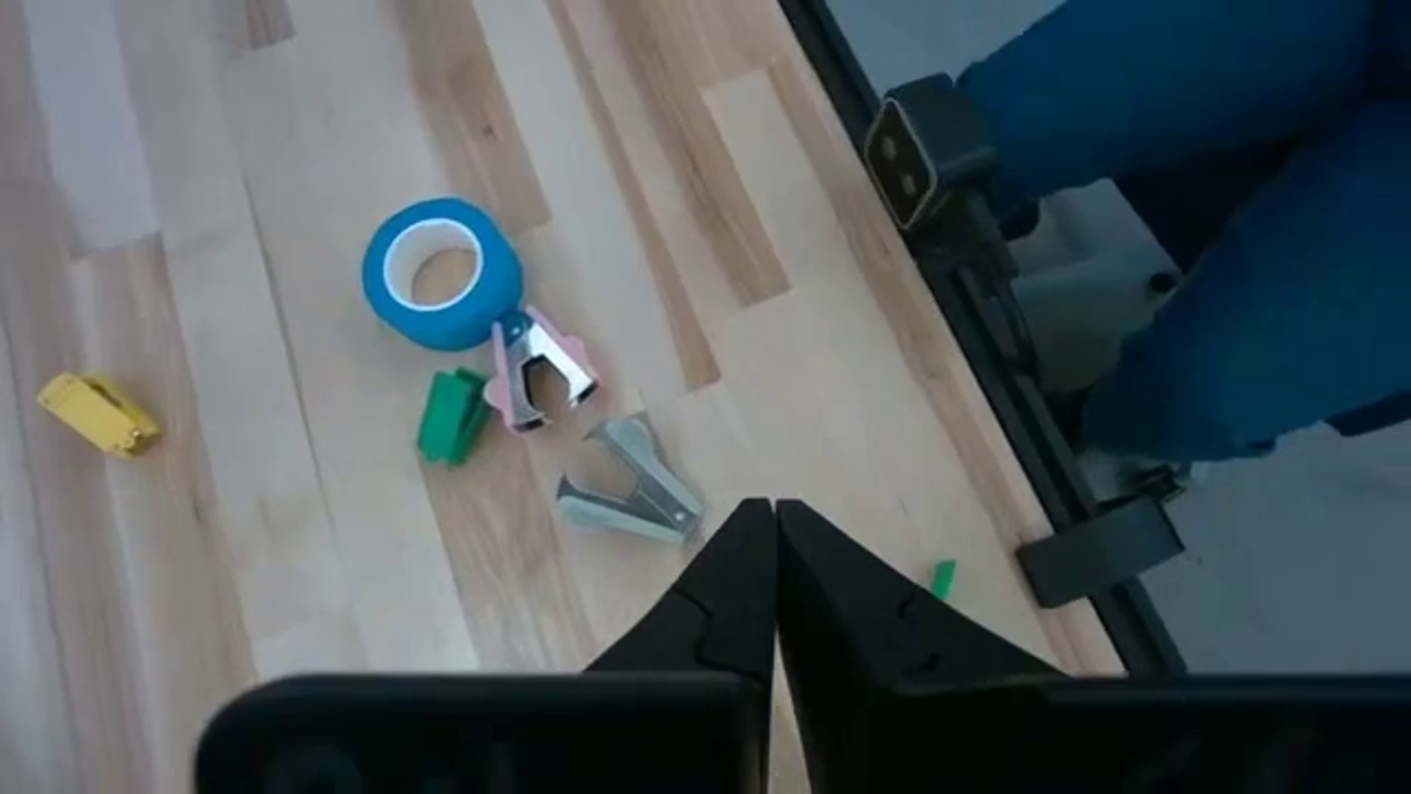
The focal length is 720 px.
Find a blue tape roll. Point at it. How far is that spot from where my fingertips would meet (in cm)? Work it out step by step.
Where the fingertips would meet: at (776, 529), depth ≈ 11.0 cm
Blue tape roll: at (437, 223), depth ≈ 30.5 cm
Ahead = object depth - fingertip depth = 30.5 - 11.0 = 19.5 cm
Right of the fingertips ≈ -12.7 cm
Down from the fingertips ≈ -9.6 cm
Straight-line distance = √(ahead² + right² + down²) = √(19.5² + (-12.7)² + (-9.6)²) = 25.2 cm
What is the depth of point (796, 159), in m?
0.331
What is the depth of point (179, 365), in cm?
32.1
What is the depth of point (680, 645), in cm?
6.2
